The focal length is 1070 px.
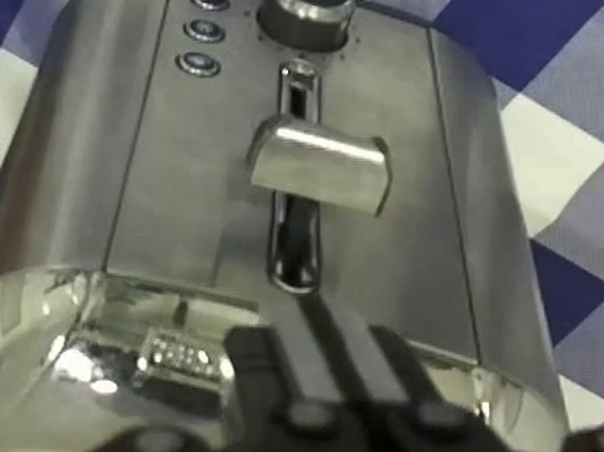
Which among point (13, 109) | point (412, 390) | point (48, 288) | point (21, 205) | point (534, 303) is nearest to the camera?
point (412, 390)

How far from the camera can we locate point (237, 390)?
151mm

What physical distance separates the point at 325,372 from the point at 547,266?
0.934 ft

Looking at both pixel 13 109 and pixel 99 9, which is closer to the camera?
pixel 99 9

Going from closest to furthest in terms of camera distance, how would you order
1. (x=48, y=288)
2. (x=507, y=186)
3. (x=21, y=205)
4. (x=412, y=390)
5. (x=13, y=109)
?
1. (x=412, y=390)
2. (x=48, y=288)
3. (x=21, y=205)
4. (x=507, y=186)
5. (x=13, y=109)

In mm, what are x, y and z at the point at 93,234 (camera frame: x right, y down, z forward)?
(-46, 2, 235)

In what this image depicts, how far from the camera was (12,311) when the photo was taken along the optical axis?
22.7 cm

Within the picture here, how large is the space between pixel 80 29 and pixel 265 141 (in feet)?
0.343

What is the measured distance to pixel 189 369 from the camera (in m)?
0.229

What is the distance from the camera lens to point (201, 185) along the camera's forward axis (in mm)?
255

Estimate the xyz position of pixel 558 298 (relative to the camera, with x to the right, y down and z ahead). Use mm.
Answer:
(94, 28, 425)

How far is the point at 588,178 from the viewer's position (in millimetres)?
398

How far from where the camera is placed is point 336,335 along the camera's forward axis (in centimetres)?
15.7

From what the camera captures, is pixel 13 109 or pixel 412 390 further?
pixel 13 109

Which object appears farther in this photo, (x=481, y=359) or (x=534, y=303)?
(x=534, y=303)

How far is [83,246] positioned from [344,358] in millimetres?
99

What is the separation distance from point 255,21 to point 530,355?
126 millimetres

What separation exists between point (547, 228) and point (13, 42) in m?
0.204

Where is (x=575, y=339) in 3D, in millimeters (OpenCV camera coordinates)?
(103, 44, 435)

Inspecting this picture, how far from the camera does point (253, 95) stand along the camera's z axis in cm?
29.0

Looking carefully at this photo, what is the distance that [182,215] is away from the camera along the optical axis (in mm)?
245

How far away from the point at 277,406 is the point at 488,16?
254 mm

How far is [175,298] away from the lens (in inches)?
9.04
